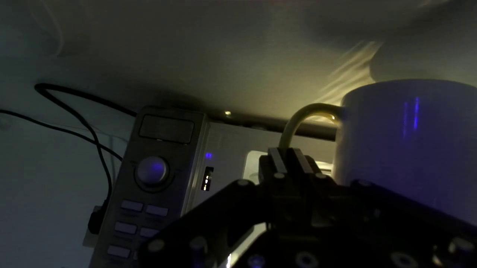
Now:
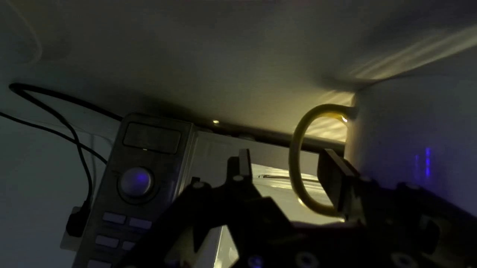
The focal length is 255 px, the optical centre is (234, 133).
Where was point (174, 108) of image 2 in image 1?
[187, 100]
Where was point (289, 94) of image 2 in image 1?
[298, 76]
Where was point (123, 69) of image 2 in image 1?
[138, 60]
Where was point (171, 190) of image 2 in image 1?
[186, 178]
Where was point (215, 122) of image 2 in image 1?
[227, 113]
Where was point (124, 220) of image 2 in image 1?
[142, 207]
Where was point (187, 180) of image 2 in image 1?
[201, 169]
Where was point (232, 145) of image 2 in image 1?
[246, 135]
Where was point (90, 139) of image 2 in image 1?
[109, 140]
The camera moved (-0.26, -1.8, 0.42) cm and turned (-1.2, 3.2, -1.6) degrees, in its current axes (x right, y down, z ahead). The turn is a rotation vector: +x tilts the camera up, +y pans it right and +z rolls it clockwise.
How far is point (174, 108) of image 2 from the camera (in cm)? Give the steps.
In image 1: (187, 100)
Lens distortion: small
Without the rotation = (187, 100) rotated by (1.2, -3.2, 1.6) degrees = (173, 93)
Shift in y = 93 − 108 = -15 px
Pixels from centre = 93 − 133 = -40 px
Depth = (focal length × move down − pixels from centre × move ahead) / shift = (255 × (-1.8) − (-40) × 0.42) / (-15) = (-459 − (-16.8)) / (-15) = -442.2 / (-15) = 29.5 cm
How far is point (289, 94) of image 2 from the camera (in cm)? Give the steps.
In image 1: (298, 76)
Lens distortion: small
Without the rotation = (298, 76) rotated by (1.2, -3.2, 1.6) degrees = (285, 73)
Shift in y = 73 − 94 = -21 px
Pixels from centre = 73 − 133 = -60 px
Depth = (focal length × move down − pixels from centre × move ahead) / shift = (255 × (-1.8) − (-60) × 0.42) / (-21) = (-459 − (-25.2)) / (-21) = -433.8 / (-21) = 20.7 cm
